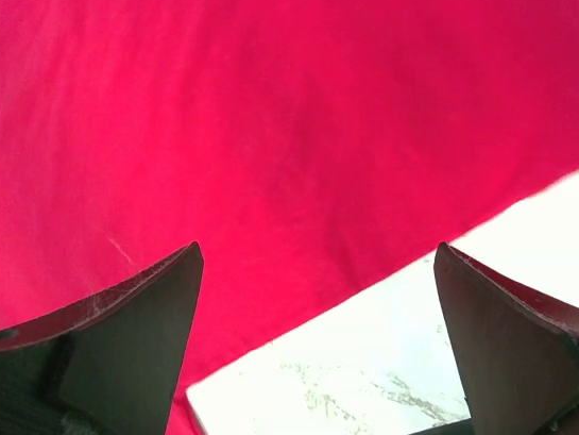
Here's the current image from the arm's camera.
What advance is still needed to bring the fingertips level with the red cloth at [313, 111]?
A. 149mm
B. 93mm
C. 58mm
A
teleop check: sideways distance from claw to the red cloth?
left: 3mm
